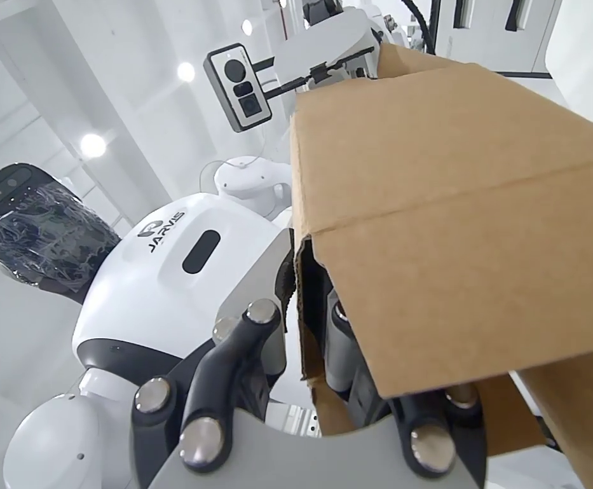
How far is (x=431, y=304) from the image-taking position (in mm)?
67

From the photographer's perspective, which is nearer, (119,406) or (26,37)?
(119,406)

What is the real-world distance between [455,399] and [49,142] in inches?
192.07

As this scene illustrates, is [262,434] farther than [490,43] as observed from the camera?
No

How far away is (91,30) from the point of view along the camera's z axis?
358.1cm

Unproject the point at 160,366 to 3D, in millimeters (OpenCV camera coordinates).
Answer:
(-153, 137, 356)

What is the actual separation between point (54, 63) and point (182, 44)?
163.7 centimetres

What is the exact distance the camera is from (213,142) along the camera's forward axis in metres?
5.013

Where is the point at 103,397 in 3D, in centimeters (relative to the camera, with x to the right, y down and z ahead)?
(-22.5, 17.7, 36.9)

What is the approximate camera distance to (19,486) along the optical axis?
0.306 m

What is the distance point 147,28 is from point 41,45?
4.101ft

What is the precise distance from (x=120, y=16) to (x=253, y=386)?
520.2 centimetres

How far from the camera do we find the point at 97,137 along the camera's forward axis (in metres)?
4.031

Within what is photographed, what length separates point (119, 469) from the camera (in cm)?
35.2

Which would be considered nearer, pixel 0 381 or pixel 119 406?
pixel 119 406

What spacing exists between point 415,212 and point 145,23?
5.317 meters

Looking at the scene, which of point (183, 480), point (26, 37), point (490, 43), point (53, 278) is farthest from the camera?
point (26, 37)

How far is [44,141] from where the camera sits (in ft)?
12.096

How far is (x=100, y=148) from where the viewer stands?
4.049 metres

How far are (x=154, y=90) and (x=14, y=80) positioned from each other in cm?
148.3

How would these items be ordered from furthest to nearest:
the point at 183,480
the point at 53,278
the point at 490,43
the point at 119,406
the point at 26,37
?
the point at 26,37
the point at 490,43
the point at 53,278
the point at 119,406
the point at 183,480

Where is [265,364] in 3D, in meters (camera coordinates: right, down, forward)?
(-0.009, 0.033, 0.085)

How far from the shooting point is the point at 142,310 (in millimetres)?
356
